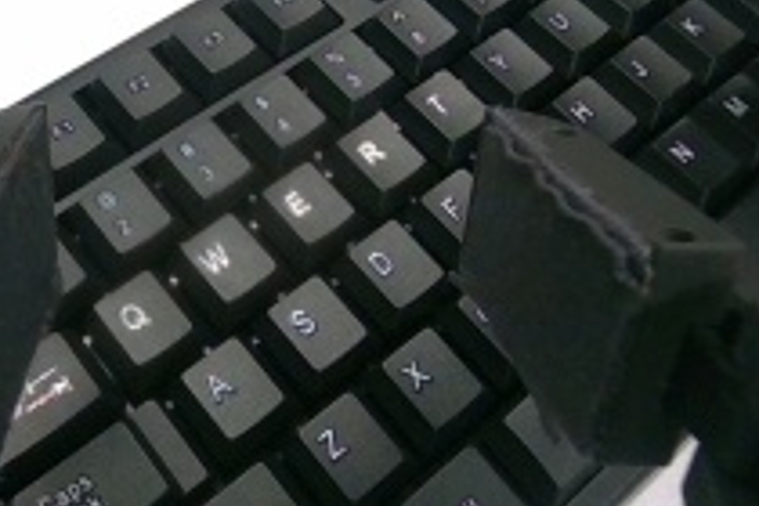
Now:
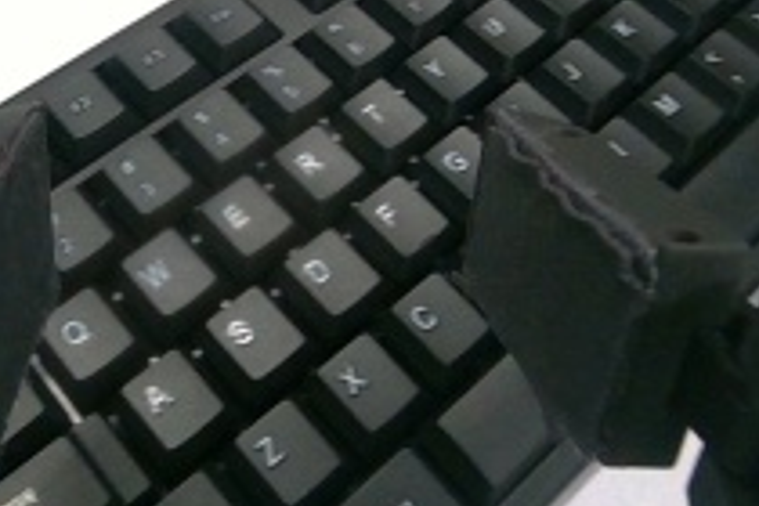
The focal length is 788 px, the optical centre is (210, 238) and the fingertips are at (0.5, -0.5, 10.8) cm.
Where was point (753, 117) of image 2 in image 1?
out of view
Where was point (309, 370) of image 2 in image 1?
[371, 363]
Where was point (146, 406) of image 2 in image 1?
[206, 394]
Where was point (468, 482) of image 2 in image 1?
[532, 482]
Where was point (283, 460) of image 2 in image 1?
[346, 454]
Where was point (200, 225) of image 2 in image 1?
[260, 212]
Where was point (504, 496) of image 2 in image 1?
[569, 498]
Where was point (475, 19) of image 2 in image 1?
[540, 12]
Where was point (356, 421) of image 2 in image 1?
[420, 416]
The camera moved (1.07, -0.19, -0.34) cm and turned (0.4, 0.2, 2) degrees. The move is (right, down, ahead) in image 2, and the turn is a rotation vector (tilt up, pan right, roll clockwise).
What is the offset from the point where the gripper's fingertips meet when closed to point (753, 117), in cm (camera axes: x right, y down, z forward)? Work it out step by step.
In image 1: out of view, so can't triangulate
Depth ~ 16.9 cm
Right of the camera ~ 11.8 cm
Down from the camera ~ -2.6 cm
Offset = (right, down, depth) - fingertips = (11.8, -2.6, 16.9) - (0.5, -0.5, 10.8) = (11.3, -2.1, 6.1) cm
Between the fingers? no
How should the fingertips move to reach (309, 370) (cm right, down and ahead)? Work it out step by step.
In image 1: (371, 363)
Lens distortion: small
With the camera's turn undone = (371, 363) rotated by (-0.4, -0.2, -2) degrees = (373, 363)
Disparity in x = 373 - 309 = 64 px
Pixels from centre = 373 - 210 = 163 px
Depth = (focal length * move right - pixels from centre * move ahead) / disparity = (788 * 1.07 - 163 * (-0.34)) / 64 = (843.16 - (-55.42)) / 64 = 898.58 / 64 = 14.0 cm
Right of the camera = (x - centre x) * depth / focal length = (309 - 210) * 14.0 / 788 = 1.8 cm
Down from the camera = (y - centre y) * depth / focal length = (370 - 238) * 14.0 / 788 = 2.3 cm
Offset = (right, down, depth) - fingertips = (1.8, 2.3, 14.0) - (0.5, -0.5, 10.8) = (1.3, 2.8, 3.2) cm
Between the fingers? no
